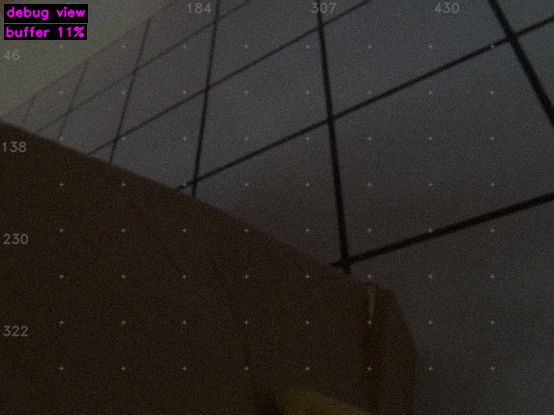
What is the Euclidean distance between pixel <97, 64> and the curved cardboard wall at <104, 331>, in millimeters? The vector from pixel <97, 64> to the curved cardboard wall at <104, 331> has a length of 585 millimetres.
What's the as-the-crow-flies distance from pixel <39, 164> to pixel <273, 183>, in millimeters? distance from pixel <39, 164> to pixel <273, 183> is roughly 236 millimetres
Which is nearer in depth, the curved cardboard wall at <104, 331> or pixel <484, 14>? Checking the curved cardboard wall at <104, 331> against pixel <484, 14>, the one with less depth is the curved cardboard wall at <104, 331>.
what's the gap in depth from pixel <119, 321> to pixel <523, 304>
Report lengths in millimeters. The range offset of pixel <523, 304> beyond pixel <119, 321> is 124 millimetres.
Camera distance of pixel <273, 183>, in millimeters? The camera sees pixel <273, 183> at a depth of 293 millimetres.
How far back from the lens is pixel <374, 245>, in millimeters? The z-distance from the camera to pixel <374, 245> is 230 millimetres.
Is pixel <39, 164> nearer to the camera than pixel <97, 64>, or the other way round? When pixel <97, 64> and pixel <39, 164> are compared by distance to the camera, the closer is pixel <39, 164>.
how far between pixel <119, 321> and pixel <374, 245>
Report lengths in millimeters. The distance from pixel <119, 321> to pixel <374, 245> is 183 millimetres.
